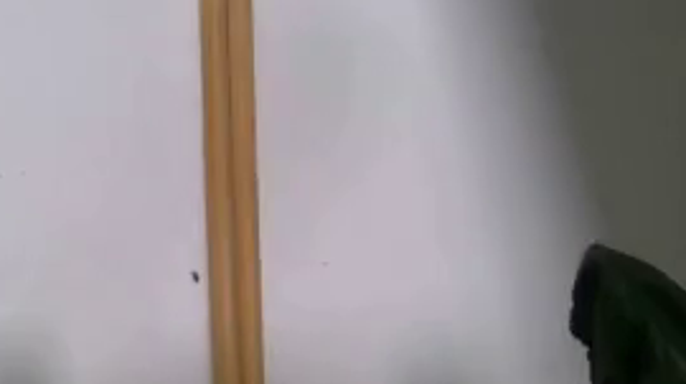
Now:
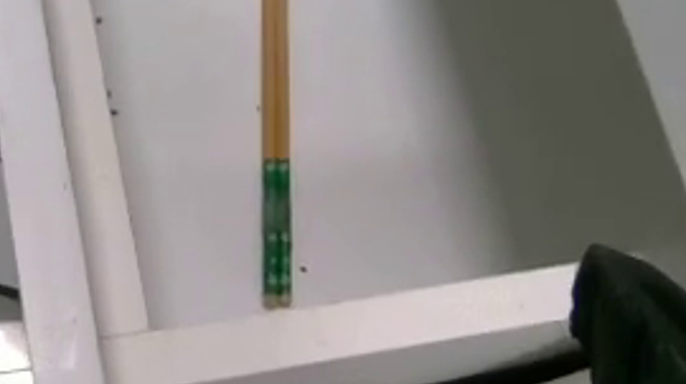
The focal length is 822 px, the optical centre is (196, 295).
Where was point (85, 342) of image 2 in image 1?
out of view
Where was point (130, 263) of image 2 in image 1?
out of view
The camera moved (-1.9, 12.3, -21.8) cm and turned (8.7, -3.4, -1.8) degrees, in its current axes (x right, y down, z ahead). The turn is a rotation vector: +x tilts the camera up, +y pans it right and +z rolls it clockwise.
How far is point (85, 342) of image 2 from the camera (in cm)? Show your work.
Same point in image 1: out of view, so can't triangulate
Depth ≈ 21.1 cm
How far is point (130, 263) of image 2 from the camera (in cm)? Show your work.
Same point in image 1: out of view, so can't triangulate
Depth ≈ 25.3 cm
